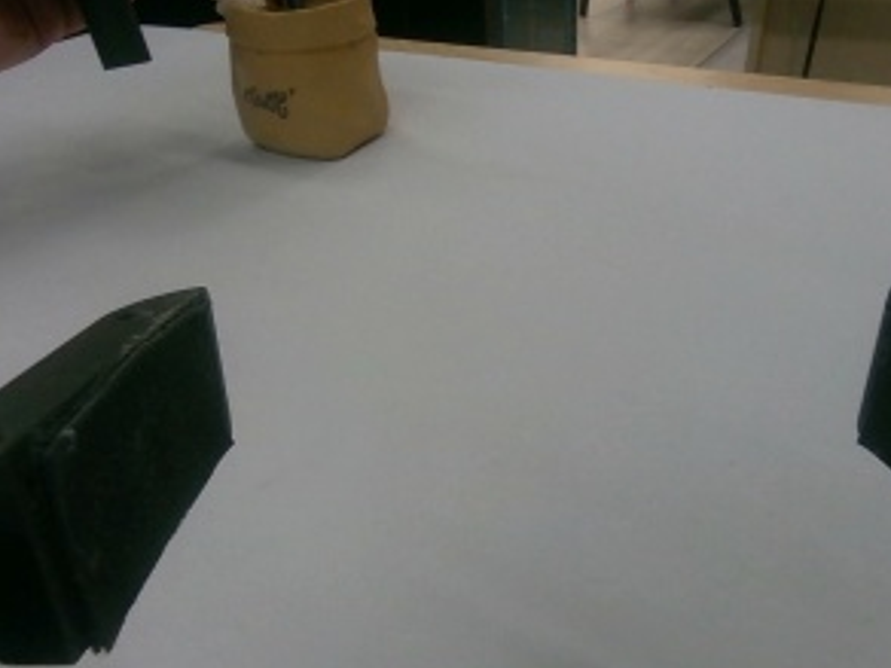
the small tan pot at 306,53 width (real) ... 3.1 inches
